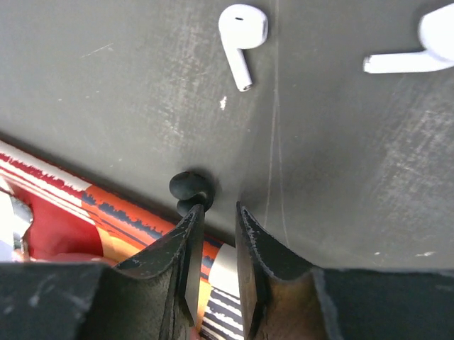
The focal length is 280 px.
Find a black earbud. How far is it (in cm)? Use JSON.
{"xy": [189, 187], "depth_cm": 14.5}
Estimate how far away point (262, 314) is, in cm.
5.8
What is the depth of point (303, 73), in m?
0.110
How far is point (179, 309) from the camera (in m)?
0.070
